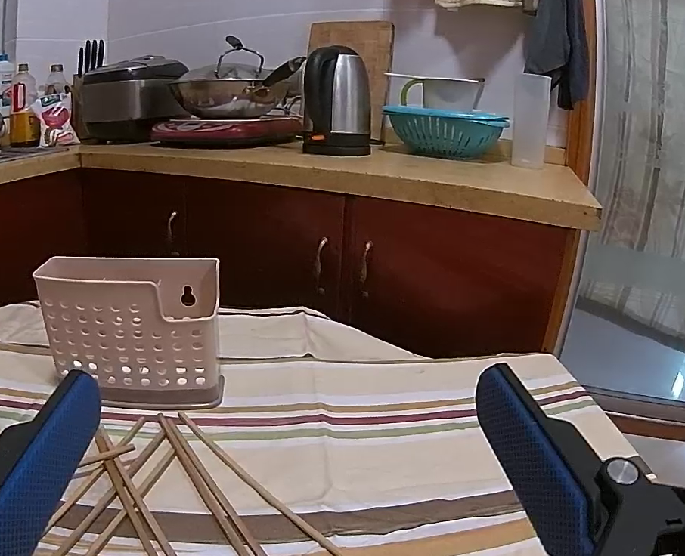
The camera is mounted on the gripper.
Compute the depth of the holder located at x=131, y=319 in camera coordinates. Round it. The estimated depth of the holder located at x=131, y=319 from the camera is 40 centimeters.
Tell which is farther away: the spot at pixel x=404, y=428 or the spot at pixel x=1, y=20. Of the pair the spot at pixel x=404, y=428 and the spot at pixel x=1, y=20, the one farther out is the spot at pixel x=1, y=20.
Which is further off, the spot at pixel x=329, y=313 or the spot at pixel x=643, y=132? Checking the spot at pixel x=329, y=313 against the spot at pixel x=643, y=132, the farther from the camera turns out to be the spot at pixel x=643, y=132.
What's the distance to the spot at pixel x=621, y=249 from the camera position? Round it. The camera is separated from the spot at pixel x=621, y=249 by 130 centimeters.
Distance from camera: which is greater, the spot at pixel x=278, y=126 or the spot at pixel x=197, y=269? Comparing the spot at pixel x=197, y=269 and the spot at pixel x=278, y=126, the more distant object is the spot at pixel x=278, y=126.
